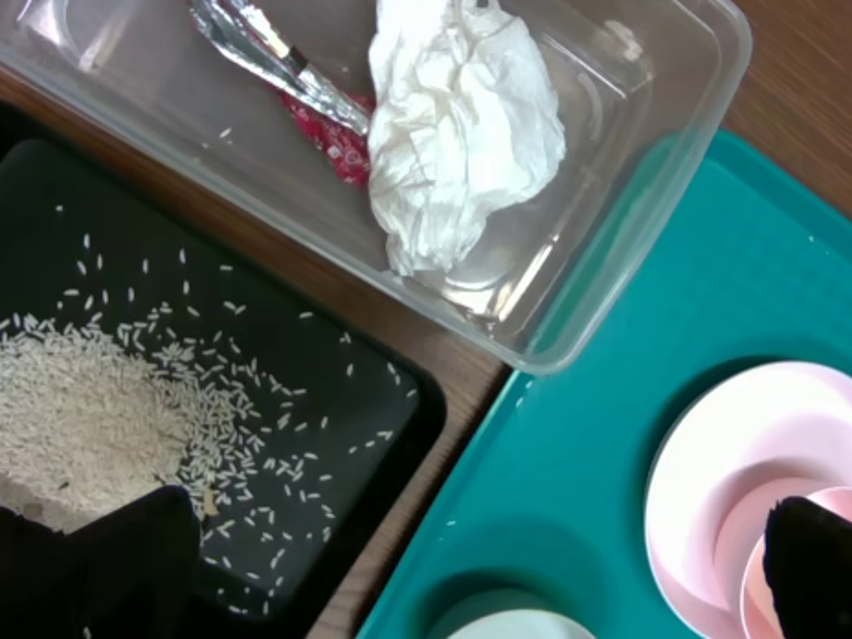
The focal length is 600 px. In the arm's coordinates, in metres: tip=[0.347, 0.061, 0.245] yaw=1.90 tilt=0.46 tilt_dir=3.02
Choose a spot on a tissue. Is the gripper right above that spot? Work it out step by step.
Tissue: pixel (465, 127)
Where the gripper would land: (392, 350)
Error right in the image ~ 0.033 m
Error up in the image ~ 0.115 m
Image right, in the arm's axes = (cos(yaw), sin(yaw)) = (cos(1.90), sin(1.90)) = (-0.323, 0.946)
Image up, in the arm's axes = (-sin(yaw), cos(yaw)) = (-0.946, -0.323)
Move = error right * image right + error up * image up = 0.033 * (-0.323, 0.946) + 0.115 * (-0.946, -0.323) = (-0.119, -0.006) m
Target = tip + move = (0.347, 0.061) + (-0.119, -0.006) = (0.228, 0.055) m
Distance to move = sqrt((-0.119)**2 + (-0.006)**2) = 0.119 m
Lined up (within 0.02 m)? 0.119 >= 0.02, so no
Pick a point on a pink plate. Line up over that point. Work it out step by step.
Pink plate: pixel (790, 421)
Where the gripper would land: (392, 350)
Error right in the image ~ 0.255 m
Error up in the image ~ -0.050 m
Image right, in the arm's axes = (cos(yaw), sin(yaw)) = (cos(1.90), sin(1.90)) = (-0.323, 0.946)
Image up, in the arm's axes = (-sin(yaw), cos(yaw)) = (-0.946, -0.323)
Move = error right * image right + error up * image up = 0.255 * (-0.323, 0.946) + (-0.050) * (-0.946, -0.323) = (-0.035, 0.257) m
Target = tip + move = (0.347, 0.061) + (-0.035, 0.257) = (0.312, 0.318) m
Distance to move = sqrt((-0.035)**2 + 0.257**2) = 0.259 m
Lined up before moving (within 0.02 m)? 0.259 >= 0.02, so no
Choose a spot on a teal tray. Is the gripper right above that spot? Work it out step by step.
Teal tray: pixel (766, 283)
Where the gripper would land: (392, 350)
Error right in the image ~ 0.239 m
Error up in the image ~ 0.040 m
Image right, in the arm's axes = (cos(yaw), sin(yaw)) = (cos(1.90), sin(1.90)) = (-0.323, 0.946)
Image up, in the arm's axes = (-sin(yaw), cos(yaw)) = (-0.946, -0.323)
Move = error right * image right + error up * image up = 0.239 * (-0.323, 0.946) + 0.040 * (-0.946, -0.323) = (-0.115, 0.213) m
Target = tip + move = (0.347, 0.061) + (-0.115, 0.213) = (0.232, 0.274) m
Distance to move = sqrt((-0.115)**2 + 0.213**2) = 0.242 m
Lined up (within 0.02 m)? 0.242 >= 0.02, so no
